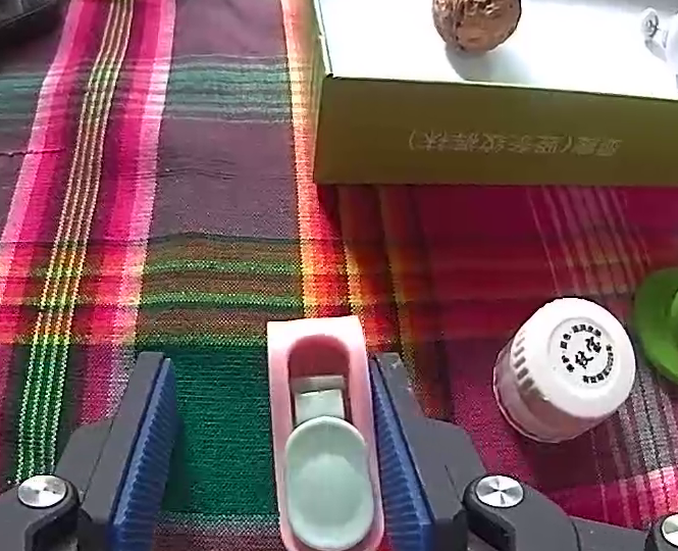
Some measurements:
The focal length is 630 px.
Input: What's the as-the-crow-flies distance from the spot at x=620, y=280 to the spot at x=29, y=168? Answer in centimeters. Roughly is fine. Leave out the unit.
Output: 16
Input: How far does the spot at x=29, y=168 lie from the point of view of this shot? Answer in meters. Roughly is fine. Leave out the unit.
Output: 0.15
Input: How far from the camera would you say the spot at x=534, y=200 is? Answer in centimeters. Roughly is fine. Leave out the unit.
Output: 16
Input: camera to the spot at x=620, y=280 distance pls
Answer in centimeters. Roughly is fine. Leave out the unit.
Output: 15
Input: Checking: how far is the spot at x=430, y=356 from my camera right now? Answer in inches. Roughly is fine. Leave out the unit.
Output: 5
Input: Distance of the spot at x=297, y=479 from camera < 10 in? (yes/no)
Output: yes
